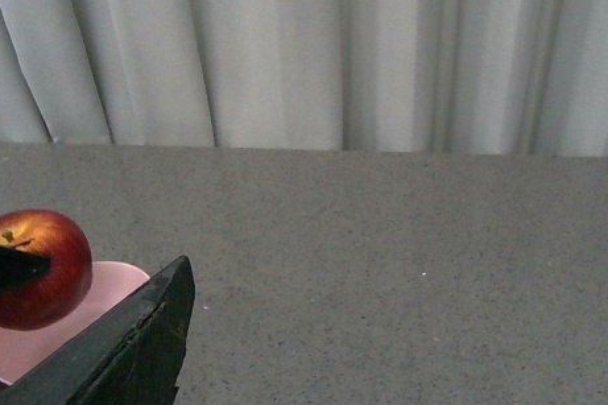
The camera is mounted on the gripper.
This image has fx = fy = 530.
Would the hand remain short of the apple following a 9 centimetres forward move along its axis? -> Yes.
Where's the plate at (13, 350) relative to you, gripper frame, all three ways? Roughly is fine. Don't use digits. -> Twenty-seven centimetres left, twenty-six centimetres down and nineteen centimetres forward.
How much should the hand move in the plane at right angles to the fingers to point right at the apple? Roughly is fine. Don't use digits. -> Twenty-one centimetres left and eighteen centimetres down.
